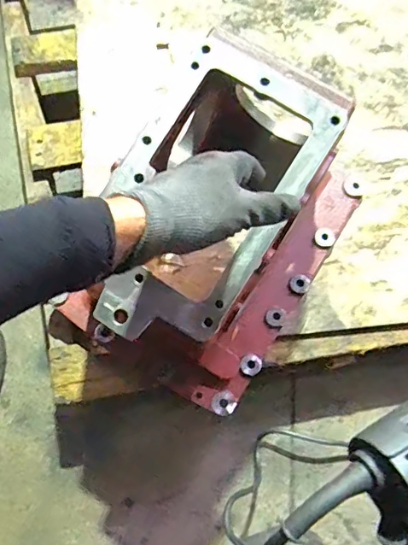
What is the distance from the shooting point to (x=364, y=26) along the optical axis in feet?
2.589

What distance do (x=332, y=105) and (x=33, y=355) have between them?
0.540 meters

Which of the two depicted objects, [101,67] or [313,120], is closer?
[313,120]

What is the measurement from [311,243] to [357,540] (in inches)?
16.13

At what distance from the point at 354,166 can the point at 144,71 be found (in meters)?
0.347

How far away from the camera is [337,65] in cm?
76.7

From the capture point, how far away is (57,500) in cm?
68.6

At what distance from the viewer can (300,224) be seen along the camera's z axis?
669 millimetres

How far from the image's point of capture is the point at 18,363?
731mm

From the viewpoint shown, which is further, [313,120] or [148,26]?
[148,26]

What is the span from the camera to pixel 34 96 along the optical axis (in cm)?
77.7

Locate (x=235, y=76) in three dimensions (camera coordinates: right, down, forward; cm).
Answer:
(3.0, -19.2, 48.7)

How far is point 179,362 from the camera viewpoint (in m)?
0.633

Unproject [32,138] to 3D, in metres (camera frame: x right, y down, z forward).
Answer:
(-0.256, -0.199, 0.733)

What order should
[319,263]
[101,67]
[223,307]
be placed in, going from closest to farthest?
[223,307] < [319,263] < [101,67]

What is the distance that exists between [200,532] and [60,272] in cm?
51.0

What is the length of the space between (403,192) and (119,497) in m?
0.586

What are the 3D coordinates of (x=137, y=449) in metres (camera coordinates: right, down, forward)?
(-0.094, 0.252, 0.703)

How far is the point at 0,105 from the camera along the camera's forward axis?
0.881m

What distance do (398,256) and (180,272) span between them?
29.8 centimetres

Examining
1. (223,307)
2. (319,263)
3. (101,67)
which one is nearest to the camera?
(223,307)

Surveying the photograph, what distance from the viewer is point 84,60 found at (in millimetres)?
748

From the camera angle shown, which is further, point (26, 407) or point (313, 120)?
point (26, 407)
